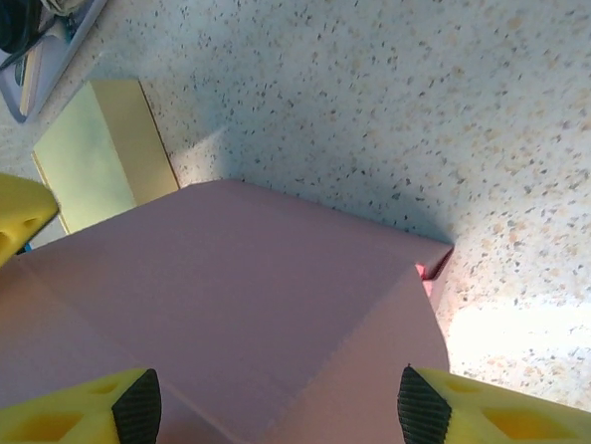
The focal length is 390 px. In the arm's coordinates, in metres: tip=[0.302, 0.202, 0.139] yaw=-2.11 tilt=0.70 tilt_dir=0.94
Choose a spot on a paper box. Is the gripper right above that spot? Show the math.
Paper box: pixel (278, 311)
Going straight down, the gripper lands at: (453, 231)
Offset right in the picture ≈ -0.031 m
Offset up in the picture ≈ -0.009 m
Picture right, in the arm's axes = (cos(yaw), sin(yaw)) = (cos(-2.11), sin(-2.11)) = (-0.513, -0.858)
Picture up, in the arm's axes = (-sin(yaw), cos(yaw)) = (0.858, -0.513)
Move = offset right × picture right + offset up × picture up = -0.031 × (-0.513, -0.858) + (-0.009) × (0.858, -0.513) = (0.008, 0.031) m
Target = tip + move = (0.302, 0.202) + (0.008, 0.031) = (0.310, 0.233) m
Distance to move = √(0.008² + 0.031²) = 0.032 m
Lined up (within 0.02 m)? 0.032 ≥ 0.02, so no
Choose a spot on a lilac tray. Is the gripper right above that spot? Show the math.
Lilac tray: pixel (59, 52)
Going straight down, the gripper lands at: (453, 231)
Offset right in the picture ≈ -0.357 m
Offset up in the picture ≈ 0.094 m
Picture right, in the arm's axes = (cos(yaw), sin(yaw)) = (cos(-2.11), sin(-2.11)) = (-0.513, -0.858)
Picture up, in the arm's axes = (-sin(yaw), cos(yaw)) = (0.858, -0.513)
Move = offset right × picture right + offset up × picture up = -0.357 × (-0.513, -0.858) + 0.094 × (0.858, -0.513) = (0.264, 0.258) m
Target = tip + move = (0.302, 0.202) + (0.264, 0.258) = (0.566, 0.460) m
Distance to move = √(0.264² + 0.258²) = 0.369 m
Lined up (within 0.02 m)? 0.369 ≥ 0.02, so no
